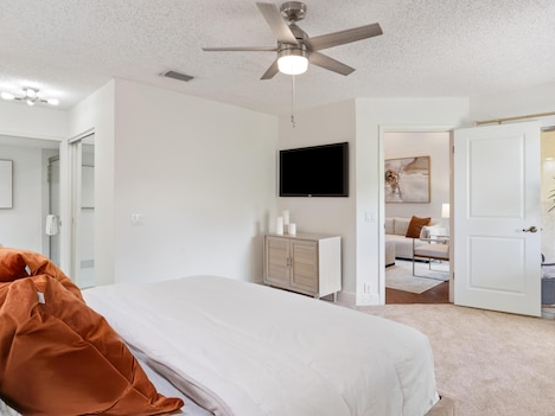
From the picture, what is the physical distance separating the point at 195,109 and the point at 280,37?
2.33 meters

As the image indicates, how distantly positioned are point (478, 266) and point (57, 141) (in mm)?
5449

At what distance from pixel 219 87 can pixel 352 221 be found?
2128 millimetres

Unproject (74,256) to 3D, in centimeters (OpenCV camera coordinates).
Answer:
(-256, 61, 460)

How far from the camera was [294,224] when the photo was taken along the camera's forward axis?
4564 millimetres

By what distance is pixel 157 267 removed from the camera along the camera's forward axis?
3.76 m

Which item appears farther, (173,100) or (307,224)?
(307,224)

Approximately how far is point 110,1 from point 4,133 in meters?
3.03

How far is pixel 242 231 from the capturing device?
463 centimetres

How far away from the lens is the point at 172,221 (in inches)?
154

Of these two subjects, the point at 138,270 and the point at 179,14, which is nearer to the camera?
the point at 179,14

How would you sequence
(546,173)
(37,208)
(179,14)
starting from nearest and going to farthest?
(179,14) → (546,173) → (37,208)

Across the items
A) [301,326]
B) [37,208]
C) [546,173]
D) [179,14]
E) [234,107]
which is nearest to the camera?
[301,326]

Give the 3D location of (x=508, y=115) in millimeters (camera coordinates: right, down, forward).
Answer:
(2499, -1003, 3706)

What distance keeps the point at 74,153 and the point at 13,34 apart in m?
2.30

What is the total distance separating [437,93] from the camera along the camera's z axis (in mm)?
3796

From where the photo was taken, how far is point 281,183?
16.2 ft

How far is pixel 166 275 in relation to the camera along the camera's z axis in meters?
3.84

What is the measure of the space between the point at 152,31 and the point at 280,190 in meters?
2.83

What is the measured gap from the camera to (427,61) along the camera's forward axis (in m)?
2.95

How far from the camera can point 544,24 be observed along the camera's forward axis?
2.28 meters

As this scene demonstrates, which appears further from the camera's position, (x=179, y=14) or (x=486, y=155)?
(x=486, y=155)

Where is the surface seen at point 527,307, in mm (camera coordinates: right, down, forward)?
(2557, 1016, 3569)
